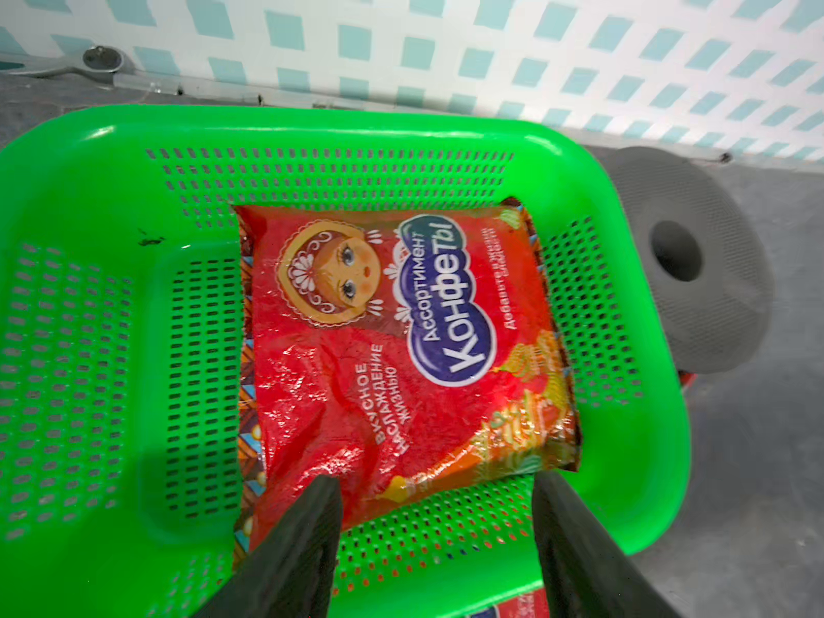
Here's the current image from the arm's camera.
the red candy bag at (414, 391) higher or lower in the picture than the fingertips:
higher
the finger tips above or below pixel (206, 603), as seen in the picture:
above
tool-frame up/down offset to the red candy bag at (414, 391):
3 in down
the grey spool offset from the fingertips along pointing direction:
9 in
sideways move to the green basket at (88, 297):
8 in left
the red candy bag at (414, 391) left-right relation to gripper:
left
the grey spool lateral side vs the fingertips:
right
